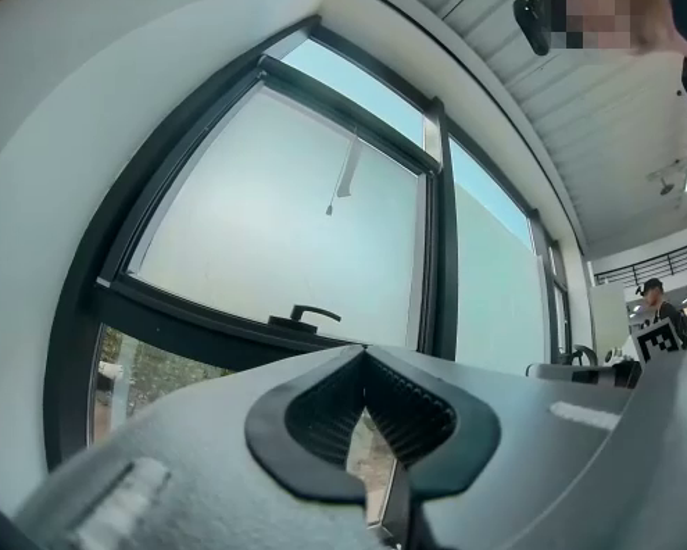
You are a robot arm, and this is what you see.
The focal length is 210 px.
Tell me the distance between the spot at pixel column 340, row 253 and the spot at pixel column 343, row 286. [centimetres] 10 cm
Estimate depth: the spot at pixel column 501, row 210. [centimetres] 131 cm
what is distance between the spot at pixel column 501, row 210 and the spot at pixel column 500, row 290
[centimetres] 76 cm
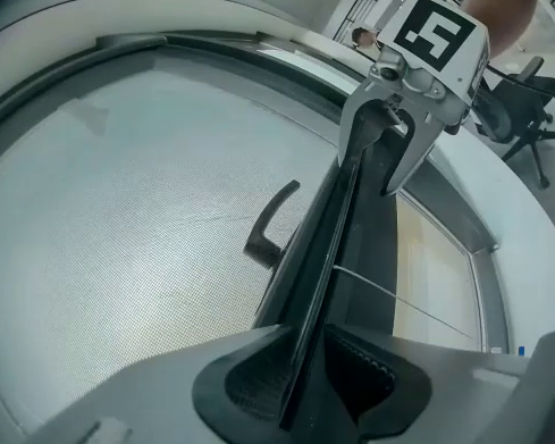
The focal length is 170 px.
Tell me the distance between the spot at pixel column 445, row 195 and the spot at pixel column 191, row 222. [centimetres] 64 cm
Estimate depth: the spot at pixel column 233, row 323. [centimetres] 15 cm
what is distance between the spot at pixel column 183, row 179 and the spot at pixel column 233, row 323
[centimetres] 19 cm
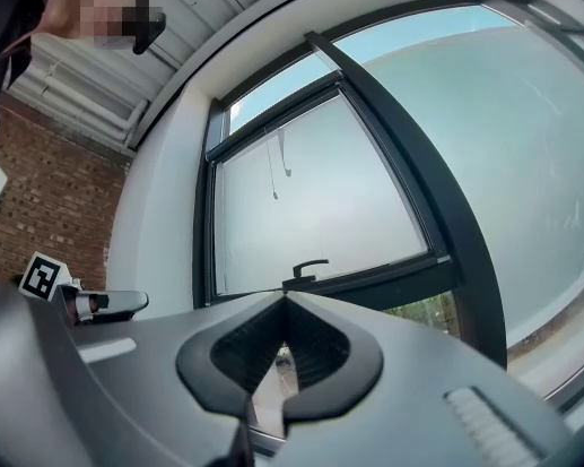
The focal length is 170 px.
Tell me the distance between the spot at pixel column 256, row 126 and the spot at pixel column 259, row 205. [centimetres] 39 cm
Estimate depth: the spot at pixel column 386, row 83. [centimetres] 48 cm
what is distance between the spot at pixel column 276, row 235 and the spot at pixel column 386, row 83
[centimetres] 78 cm
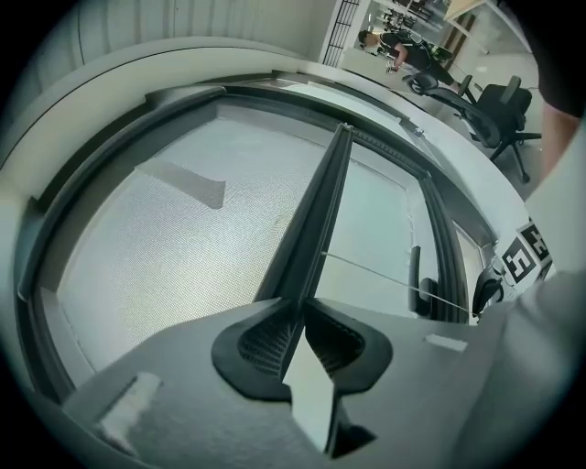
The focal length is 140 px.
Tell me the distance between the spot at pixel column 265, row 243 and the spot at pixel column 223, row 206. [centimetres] 10 cm
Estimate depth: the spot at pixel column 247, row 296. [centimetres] 16 cm
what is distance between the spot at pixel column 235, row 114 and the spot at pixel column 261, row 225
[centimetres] 45 cm
